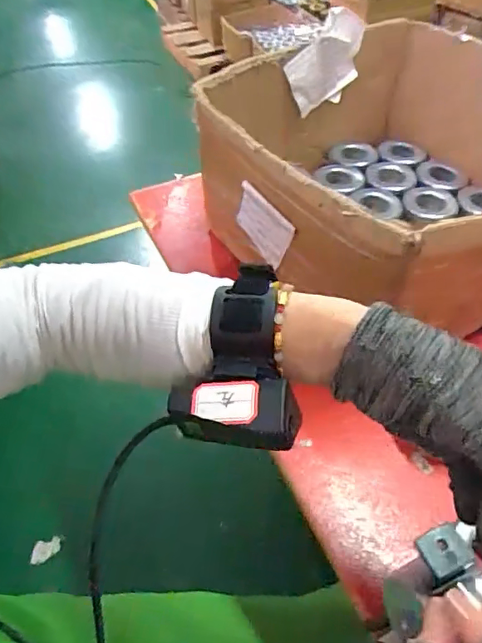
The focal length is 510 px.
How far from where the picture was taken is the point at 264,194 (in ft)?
1.488

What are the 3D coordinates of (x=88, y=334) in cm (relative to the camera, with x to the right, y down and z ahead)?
(-9.3, 0.8, 31.5)

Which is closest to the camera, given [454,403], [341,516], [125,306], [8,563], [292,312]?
[454,403]

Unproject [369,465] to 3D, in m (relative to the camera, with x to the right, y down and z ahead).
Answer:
(0.110, 0.123, 0.440)

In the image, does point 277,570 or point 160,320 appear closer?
point 160,320

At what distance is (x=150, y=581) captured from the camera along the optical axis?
1.750 ft

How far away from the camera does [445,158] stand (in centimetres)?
66.2

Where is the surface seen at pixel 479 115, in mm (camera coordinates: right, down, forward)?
(278, -239, 598)

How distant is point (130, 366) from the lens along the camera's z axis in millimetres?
319

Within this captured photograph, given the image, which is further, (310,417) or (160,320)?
(310,417)

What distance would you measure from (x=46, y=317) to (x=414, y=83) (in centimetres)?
53.6

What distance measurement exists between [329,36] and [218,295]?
45.2cm

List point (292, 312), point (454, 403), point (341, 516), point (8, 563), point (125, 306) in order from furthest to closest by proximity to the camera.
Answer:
point (8, 563) > point (341, 516) > point (125, 306) > point (292, 312) > point (454, 403)

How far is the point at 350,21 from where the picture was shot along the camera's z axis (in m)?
0.587

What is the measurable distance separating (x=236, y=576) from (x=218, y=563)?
23 mm

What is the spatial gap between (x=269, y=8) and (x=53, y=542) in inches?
105.96

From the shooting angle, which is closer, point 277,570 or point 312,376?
point 312,376

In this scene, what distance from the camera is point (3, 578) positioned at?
495mm

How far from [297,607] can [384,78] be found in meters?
0.616

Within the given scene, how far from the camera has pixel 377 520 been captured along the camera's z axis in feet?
1.333

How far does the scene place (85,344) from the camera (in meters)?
0.318

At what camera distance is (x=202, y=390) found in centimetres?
28.3

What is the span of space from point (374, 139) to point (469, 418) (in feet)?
1.829
